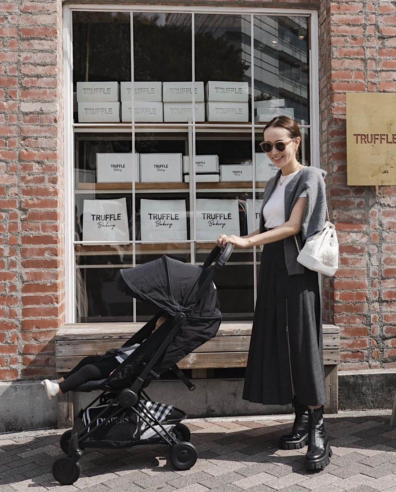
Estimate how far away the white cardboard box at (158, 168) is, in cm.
493.8
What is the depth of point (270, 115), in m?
5.020
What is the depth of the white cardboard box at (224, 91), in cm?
497.7
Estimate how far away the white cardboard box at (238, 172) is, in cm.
497.7
